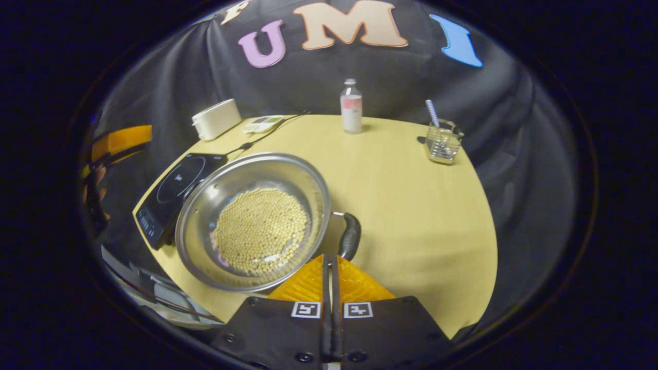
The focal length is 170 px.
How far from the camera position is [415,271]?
0.643ft

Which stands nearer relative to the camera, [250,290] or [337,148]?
[250,290]

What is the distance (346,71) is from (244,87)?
20.36 inches

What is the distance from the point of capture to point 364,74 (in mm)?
439

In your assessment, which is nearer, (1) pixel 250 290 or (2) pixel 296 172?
(1) pixel 250 290

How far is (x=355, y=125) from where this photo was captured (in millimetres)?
458

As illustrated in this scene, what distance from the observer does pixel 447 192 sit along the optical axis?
0.29 metres

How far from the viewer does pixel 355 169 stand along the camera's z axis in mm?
365

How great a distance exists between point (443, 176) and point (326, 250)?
32.6cm

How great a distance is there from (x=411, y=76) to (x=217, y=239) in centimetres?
74.4

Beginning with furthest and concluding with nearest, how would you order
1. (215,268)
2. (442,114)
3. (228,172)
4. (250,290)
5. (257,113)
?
(257,113) → (442,114) → (228,172) → (215,268) → (250,290)

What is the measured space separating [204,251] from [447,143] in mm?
577

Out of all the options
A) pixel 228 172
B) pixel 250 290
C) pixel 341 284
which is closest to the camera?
pixel 341 284

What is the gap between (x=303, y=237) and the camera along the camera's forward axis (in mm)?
234

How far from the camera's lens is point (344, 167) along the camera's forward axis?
1.228ft

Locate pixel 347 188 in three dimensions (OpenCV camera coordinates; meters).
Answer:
(0.034, -0.002, 0.327)

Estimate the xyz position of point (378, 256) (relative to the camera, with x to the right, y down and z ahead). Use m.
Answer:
(0.073, 0.115, 0.224)

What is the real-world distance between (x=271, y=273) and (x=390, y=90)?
675mm

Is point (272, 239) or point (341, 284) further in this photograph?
point (272, 239)

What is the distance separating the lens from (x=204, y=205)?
0.26 meters

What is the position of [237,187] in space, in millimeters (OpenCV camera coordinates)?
(-188, -6, 299)

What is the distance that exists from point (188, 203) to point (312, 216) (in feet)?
0.80

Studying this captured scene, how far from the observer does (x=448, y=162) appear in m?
0.35
